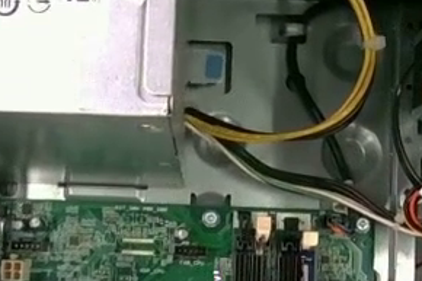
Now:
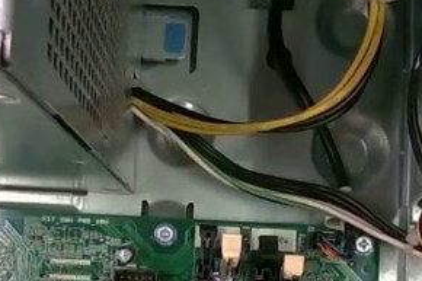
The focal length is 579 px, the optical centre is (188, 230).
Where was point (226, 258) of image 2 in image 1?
[259, 235]
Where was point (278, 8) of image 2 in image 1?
[294, 42]
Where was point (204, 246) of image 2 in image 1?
[241, 227]
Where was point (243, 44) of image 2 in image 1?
[267, 70]
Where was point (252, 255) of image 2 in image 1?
[278, 233]
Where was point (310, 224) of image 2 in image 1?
[321, 209]
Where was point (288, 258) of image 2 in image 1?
[306, 234]
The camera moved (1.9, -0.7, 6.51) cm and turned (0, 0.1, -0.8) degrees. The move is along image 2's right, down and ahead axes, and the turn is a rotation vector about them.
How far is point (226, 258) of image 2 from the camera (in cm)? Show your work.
In image 1: (259, 235)
Lens distortion: small
Corrected for the turn = (259, 235) rotated by (0, -0.1, 0.8) degrees = (258, 236)
Disparity in x = 258 − 226 = 32 px
Pixels from centre = 258 − 188 = 70 px
Depth = (focal length × move right − pixels from centre × move ahead) / disparity = (579 × 1.9 − 70 × 6.51) / 32 = (1100.1 − 455.7) / 32 = 644.4 / 32 = 20.1 cm
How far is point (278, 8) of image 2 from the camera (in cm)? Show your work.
In image 1: (294, 42)
Lens distortion: small
Corrected for the turn = (294, 42) rotated by (0, -0.1, 0.8) degrees = (296, 44)
Disparity in y = 44 − 8 = 36 px
Pixels from centre = 44 − 230 = -186 px
Depth = (focal length × move down − pixels from centre × move ahead) / disparity = (579 × (-0.7) − (-186) × 6.51) / 36 = (-405.3 − (-1210.86)) / 36 = 805.56 / 36 = 22.4 cm
